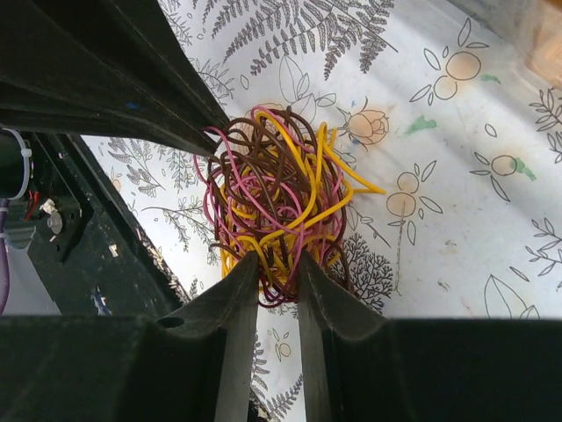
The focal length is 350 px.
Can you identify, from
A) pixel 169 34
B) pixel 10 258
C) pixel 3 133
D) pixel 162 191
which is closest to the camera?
pixel 169 34

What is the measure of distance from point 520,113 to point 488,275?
0.064 metres

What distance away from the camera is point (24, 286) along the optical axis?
356mm

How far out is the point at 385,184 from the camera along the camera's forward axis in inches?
6.19

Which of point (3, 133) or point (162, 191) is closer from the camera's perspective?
point (162, 191)

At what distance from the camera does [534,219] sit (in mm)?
129

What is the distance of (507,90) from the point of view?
0.131m

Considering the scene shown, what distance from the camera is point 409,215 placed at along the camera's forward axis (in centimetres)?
15.3

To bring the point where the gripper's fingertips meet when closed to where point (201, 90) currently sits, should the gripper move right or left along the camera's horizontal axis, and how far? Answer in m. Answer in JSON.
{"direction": "left", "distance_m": 0.027}

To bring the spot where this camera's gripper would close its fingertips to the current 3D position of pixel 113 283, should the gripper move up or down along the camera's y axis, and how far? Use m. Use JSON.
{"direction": "down", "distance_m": 0.037}

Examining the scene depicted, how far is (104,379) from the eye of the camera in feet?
0.100

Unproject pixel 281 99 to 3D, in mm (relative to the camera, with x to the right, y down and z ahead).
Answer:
(0, -61, 182)

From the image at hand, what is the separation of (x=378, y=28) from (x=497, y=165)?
0.079 metres

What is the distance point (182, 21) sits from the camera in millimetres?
215

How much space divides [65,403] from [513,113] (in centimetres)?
15.7

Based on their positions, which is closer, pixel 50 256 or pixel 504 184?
pixel 504 184

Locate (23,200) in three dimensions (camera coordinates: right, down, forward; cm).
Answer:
(-25.1, -1.4, 33.1)

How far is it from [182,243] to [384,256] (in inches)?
5.20

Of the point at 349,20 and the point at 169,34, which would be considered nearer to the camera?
the point at 169,34

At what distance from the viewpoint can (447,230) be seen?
145 mm

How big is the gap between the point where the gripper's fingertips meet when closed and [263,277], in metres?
0.013

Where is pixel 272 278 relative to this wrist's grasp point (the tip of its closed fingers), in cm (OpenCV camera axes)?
(-0.2, 0.6, -1.2)

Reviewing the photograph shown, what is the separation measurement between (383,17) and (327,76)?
0.035m

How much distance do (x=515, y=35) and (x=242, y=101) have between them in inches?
5.05

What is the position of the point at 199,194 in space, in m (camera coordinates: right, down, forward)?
(-0.051, -0.013, 0.217)

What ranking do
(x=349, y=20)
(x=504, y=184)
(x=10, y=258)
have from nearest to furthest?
(x=504, y=184), (x=349, y=20), (x=10, y=258)

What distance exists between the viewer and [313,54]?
0.171 metres
